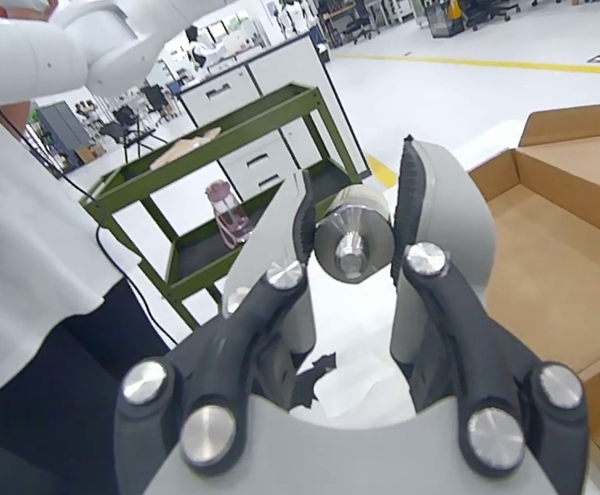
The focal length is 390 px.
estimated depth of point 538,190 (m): 0.503
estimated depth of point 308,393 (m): 0.387
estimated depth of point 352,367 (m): 0.380
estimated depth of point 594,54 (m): 1.973
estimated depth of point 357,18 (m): 5.950
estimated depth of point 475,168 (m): 0.532
